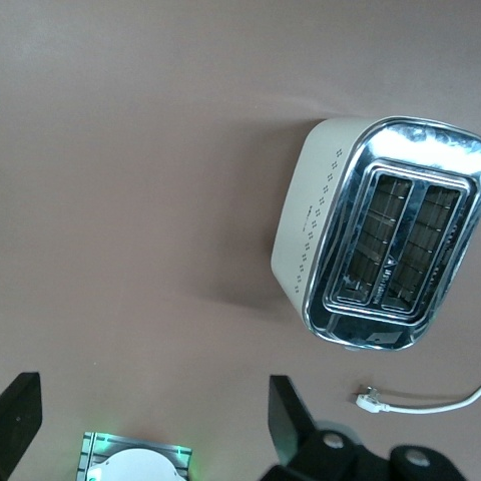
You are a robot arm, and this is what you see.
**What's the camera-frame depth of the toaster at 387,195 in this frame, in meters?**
~0.412 m

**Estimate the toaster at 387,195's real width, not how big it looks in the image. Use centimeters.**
~21.0 cm

